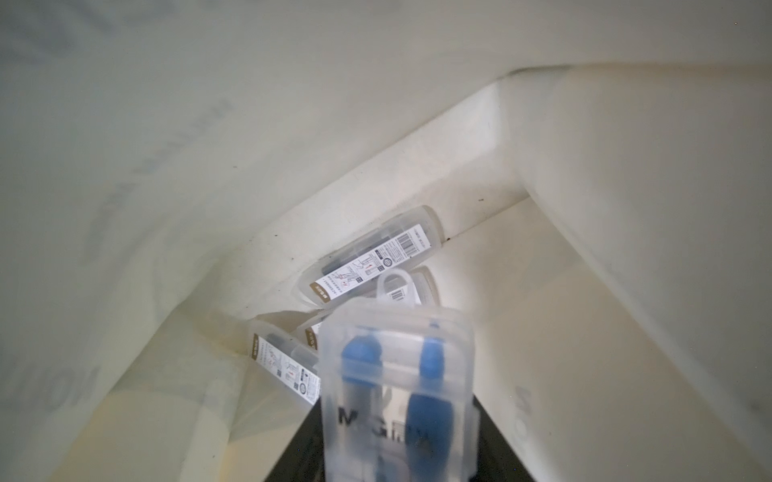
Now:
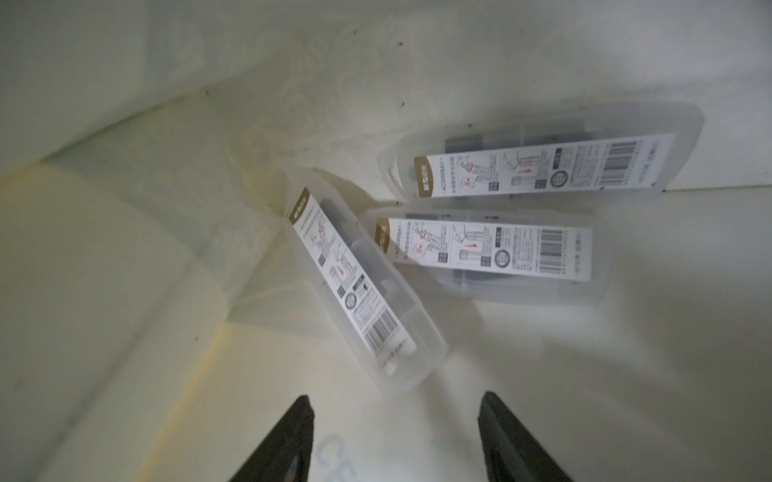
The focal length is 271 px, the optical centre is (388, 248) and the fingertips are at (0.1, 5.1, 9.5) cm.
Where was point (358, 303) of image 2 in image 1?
[307, 387]
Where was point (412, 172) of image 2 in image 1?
[313, 291]
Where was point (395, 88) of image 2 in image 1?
[284, 254]
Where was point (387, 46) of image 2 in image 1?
[269, 239]
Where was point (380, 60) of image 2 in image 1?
[269, 246]
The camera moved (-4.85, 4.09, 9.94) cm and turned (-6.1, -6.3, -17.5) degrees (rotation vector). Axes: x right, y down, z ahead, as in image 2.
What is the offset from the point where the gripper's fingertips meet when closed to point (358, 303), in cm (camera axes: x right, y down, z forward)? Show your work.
In image 1: (307, 387)
Lens distortion: small, but non-square pixels can throw off triangulation
Depth ≈ 14.2 cm
Right of the camera ≈ -1.6 cm
Down from the camera ≈ 2.7 cm
Offset = (right, down, depth) - fingertips = (-1.6, 2.7, 14.2) - (0.1, 5.1, 9.5) = (-1.7, -2.4, 4.7) cm
Is that point where the fingertips would close? no
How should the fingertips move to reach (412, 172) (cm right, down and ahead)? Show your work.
In image 1: (313, 291)
Lens distortion: small, but non-square pixels can throw off triangulation
Depth ≈ 16.4 cm
Right of the camera ≈ 1.4 cm
Down from the camera ≈ -4.3 cm
Offset = (right, down, depth) - fingertips = (1.4, -4.3, 16.4) - (0.1, 5.1, 9.5) = (1.3, -9.4, 6.9) cm
Is that point where the fingertips would close? no
